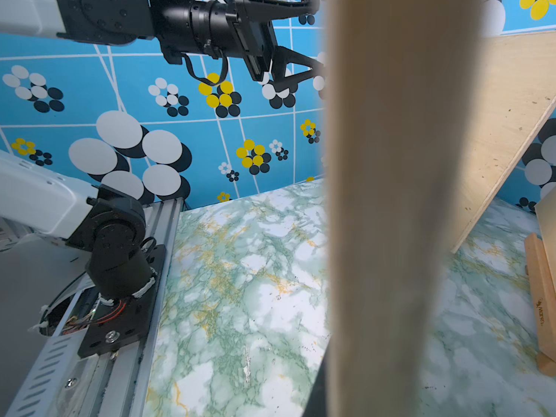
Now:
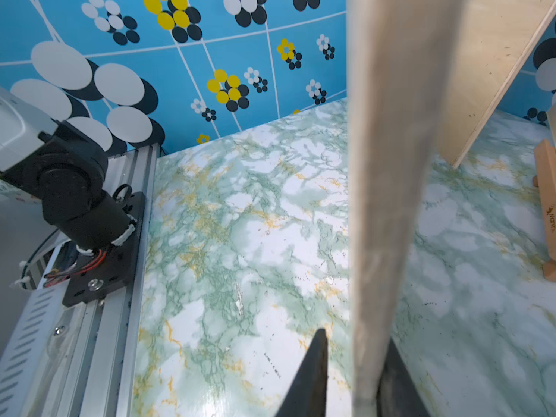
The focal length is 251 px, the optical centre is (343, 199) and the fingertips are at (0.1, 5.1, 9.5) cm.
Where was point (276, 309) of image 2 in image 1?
[282, 380]
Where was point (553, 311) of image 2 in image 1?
[548, 407]
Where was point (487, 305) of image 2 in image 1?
[485, 394]
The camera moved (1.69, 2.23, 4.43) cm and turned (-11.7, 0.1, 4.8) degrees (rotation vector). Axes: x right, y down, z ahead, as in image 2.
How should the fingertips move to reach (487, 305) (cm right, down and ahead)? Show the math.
In image 1: (485, 394)
Lens distortion: small
Corrected for the turn = (485, 394) rotated by (11.7, -0.1, -4.8) degrees = (480, 312)
Shift in x = 480 - 487 = -7 px, too small to triangulate
Depth by eye ≈ 25.7 cm
Right of the camera ≈ 14.7 cm
Down from the camera ≈ 10.2 cm
Offset = (right, down, depth) - fingertips = (14.7, 10.2, 25.7) - (0.1, 5.1, 9.5) = (14.6, 5.1, 16.2) cm
Would the fingertips close on that exact spot? no
